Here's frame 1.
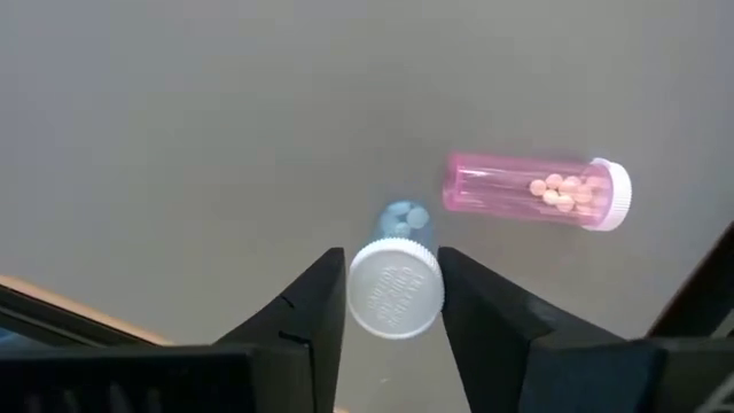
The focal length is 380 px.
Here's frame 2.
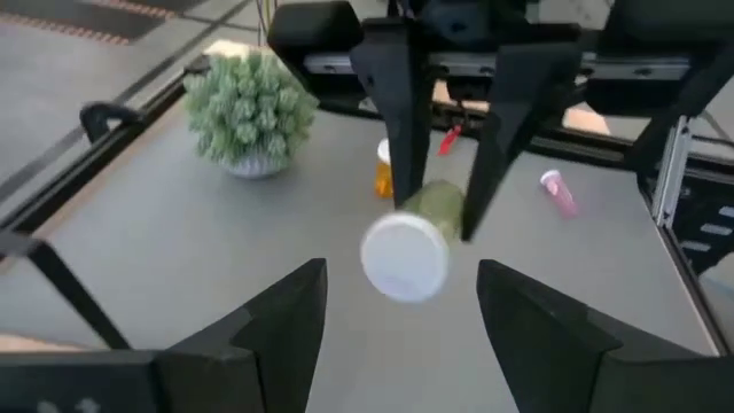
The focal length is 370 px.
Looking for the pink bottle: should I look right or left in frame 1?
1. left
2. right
2.

